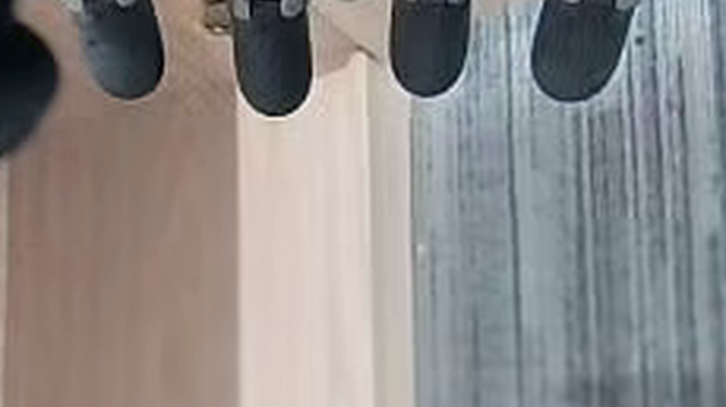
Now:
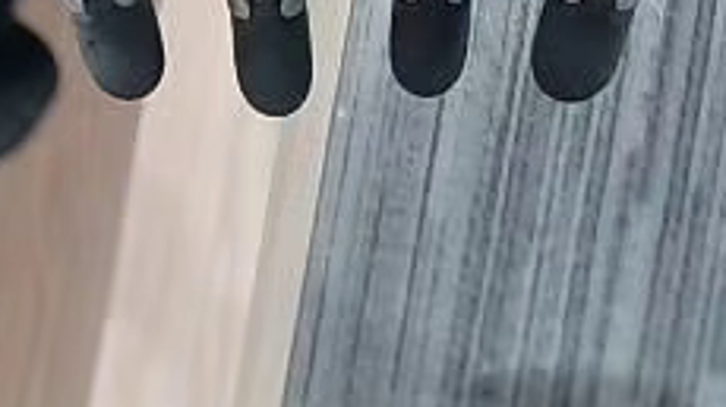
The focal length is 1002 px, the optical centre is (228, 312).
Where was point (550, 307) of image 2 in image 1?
[664, 396]
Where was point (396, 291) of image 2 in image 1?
[506, 400]
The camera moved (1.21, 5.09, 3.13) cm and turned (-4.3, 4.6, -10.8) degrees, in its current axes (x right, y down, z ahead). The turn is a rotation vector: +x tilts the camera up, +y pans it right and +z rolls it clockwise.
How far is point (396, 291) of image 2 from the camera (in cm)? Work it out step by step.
Same point in image 1: (506, 400)
Lens distortion: small
Corrected for the turn = (506, 400) rotated by (4.3, -4.6, 10.8) degrees = (406, 366)
Shift in y = 366 - 291 = 75 px
Pixels from centre = 366 - 312 = 54 px
Depth = (focal length × move down - pixels from centre × move ahead) / shift = (1002 × 5.09 - 54 × 3.13) / 75 = (5100.18 - 169.02) / 75 = 4931.16 / 75 = 65.7 cm
